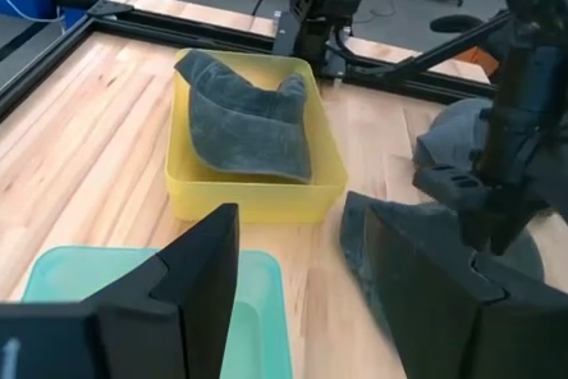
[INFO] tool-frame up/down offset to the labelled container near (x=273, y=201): down by 13.7cm
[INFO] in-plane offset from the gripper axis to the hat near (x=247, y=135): left by 3.3cm / down by 8.2cm
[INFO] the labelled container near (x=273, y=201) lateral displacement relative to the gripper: left by 0.5cm
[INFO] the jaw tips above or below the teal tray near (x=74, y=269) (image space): above
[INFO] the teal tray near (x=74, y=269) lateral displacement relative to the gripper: left by 16.8cm
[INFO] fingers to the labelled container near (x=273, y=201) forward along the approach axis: 28.7cm
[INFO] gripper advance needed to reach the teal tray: 18.6cm
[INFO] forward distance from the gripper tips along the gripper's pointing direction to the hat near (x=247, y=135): 33.9cm
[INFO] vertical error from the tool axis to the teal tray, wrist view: down by 14.9cm
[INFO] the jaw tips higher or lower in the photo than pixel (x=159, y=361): higher
